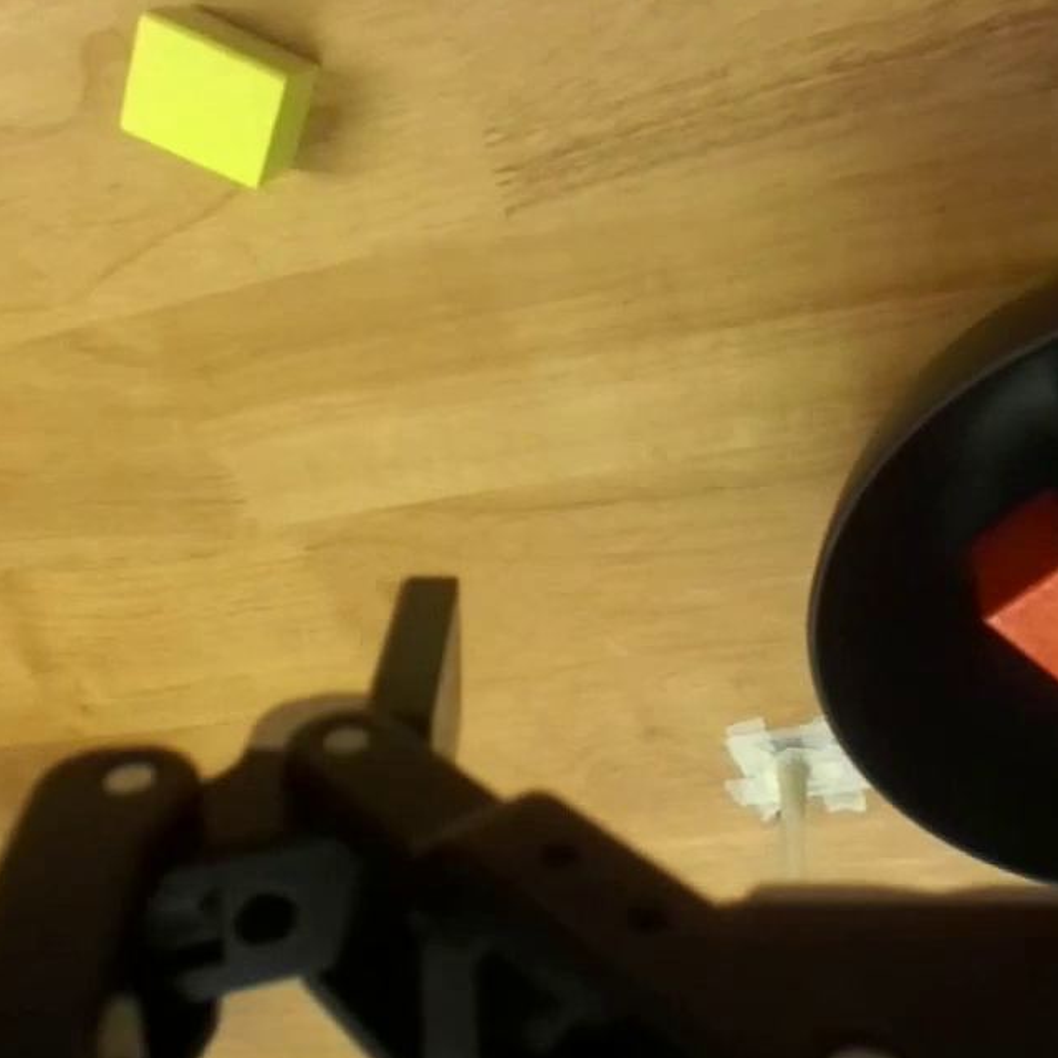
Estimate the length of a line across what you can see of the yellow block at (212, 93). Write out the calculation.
True size ≈ 4.2 cm
Endpoints: (129, 56), (304, 135)
Apparent size = √((304 - 129)² + (135 - 56)²) = 192 px
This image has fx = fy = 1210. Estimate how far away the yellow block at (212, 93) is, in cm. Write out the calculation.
Depth = focal length × true size / apparent size = 1210 × 4.2 / 192 = 26.5 cm
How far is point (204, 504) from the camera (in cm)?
37.7
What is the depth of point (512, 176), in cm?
29.8
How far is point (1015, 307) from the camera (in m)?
0.254
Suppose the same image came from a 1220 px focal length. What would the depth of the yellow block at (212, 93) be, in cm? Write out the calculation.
Depth = focal length × true size / apparent size = 1220 × 4.2 / 192 = 26.7 cm
